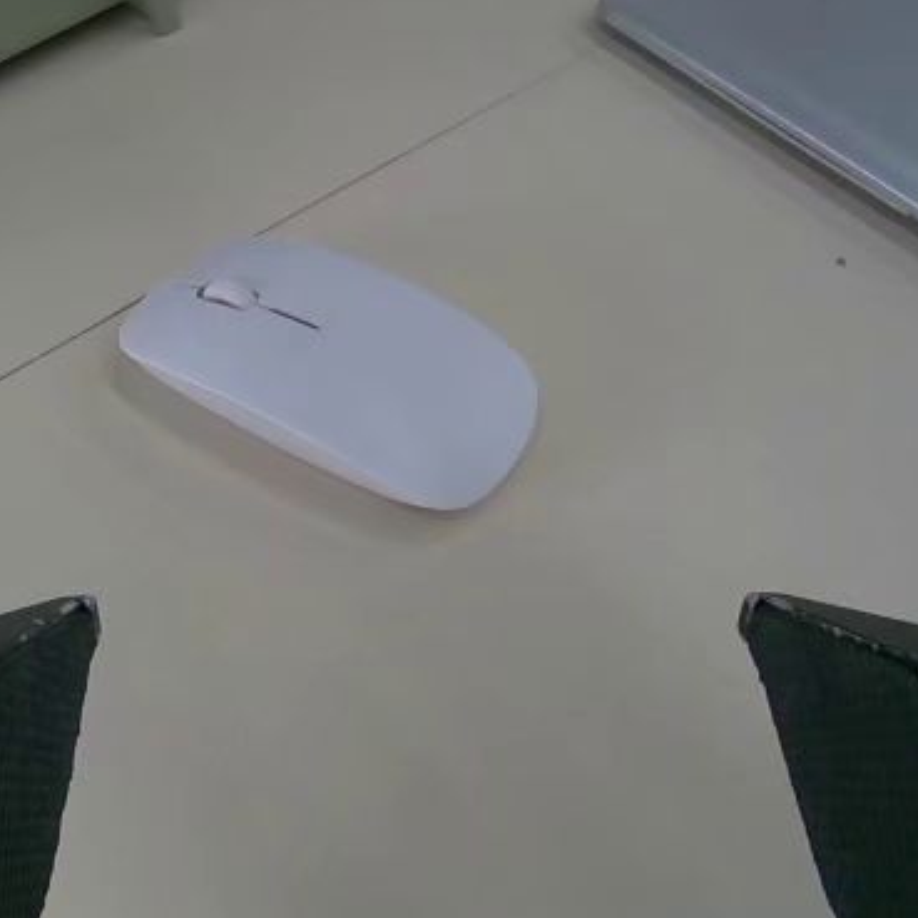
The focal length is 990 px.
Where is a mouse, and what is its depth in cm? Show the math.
Position in the image: (337, 369)
Edges: (175, 280), (520, 453)
Size in pixels = √((520 − 175)² + (453 − 280)²) = 386 px
Actual size ≈ 11.3 cm
Depth = focal length × actual size / size in pixels = 990 × 11.3 / 386 = 29.0 cm
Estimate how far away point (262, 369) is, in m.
0.264
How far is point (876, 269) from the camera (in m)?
0.281
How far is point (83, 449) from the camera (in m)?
0.287
